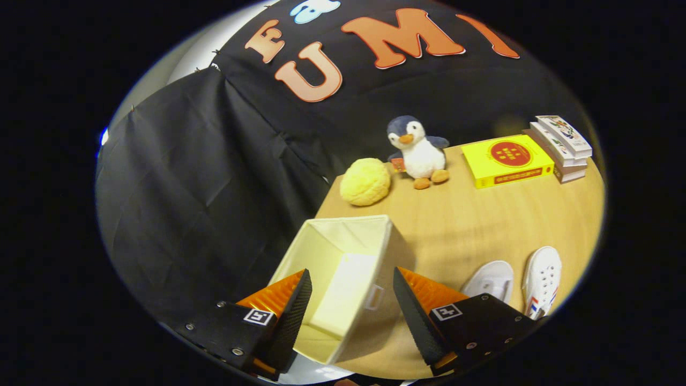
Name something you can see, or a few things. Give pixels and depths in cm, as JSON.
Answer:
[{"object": "cream fabric storage box", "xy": [343, 268], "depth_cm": 40.4}]

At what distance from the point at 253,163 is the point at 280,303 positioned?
95.0 centimetres

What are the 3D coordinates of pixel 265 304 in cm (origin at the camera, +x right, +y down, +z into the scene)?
(-5.0, 7.2, 7.9)

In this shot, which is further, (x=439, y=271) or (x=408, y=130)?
(x=408, y=130)

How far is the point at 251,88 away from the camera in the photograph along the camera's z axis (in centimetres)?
66.1

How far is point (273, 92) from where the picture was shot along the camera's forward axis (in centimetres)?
67.2

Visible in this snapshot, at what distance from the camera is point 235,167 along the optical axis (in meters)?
0.762

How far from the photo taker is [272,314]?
0.213 feet

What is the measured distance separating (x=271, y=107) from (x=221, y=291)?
3.718ft

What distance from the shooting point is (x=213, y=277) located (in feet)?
1.892

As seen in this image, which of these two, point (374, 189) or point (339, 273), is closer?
point (339, 273)

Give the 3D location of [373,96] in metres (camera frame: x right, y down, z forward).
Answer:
(0.092, -0.450, 0.555)

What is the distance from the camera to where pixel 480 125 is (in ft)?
1.474

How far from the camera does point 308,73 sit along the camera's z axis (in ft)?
1.758

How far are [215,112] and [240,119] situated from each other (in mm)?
176

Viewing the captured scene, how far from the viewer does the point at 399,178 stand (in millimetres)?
559

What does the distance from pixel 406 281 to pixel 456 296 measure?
4.1cm

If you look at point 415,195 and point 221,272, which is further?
point 221,272
